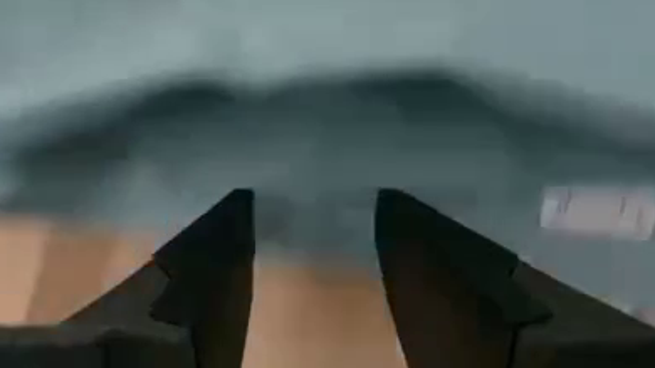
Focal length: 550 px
fingertip plane to the small white label at x=610, y=212 ... 0.01 meters
left-right and up-down from the gripper's centerline to the small white label at x=610, y=212 ... right by 0.07 meters; down by 0.01 meters
